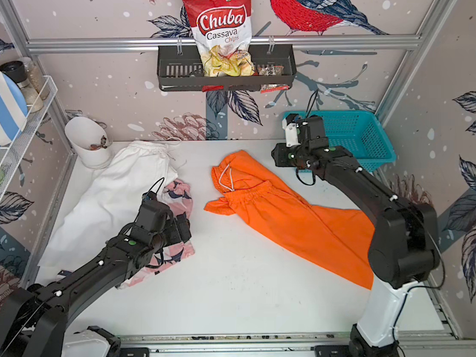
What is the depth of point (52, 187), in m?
1.160
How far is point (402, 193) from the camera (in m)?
1.078
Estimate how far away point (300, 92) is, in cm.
114.4
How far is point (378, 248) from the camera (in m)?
0.529
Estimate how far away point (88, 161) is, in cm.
114.5
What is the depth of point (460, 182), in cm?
82.5
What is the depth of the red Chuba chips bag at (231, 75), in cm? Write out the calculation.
Endpoints: (206, 76), (256, 74)
Actual span ≈ 14.6 cm
Span in the image = √((256 − 206)² + (76 − 74)²) = 50 px
Focal length ≈ 310 px
Distance from the camera = focal length × actual span ÷ span in the image = 310 × 14.6 ÷ 50 = 90.5 cm
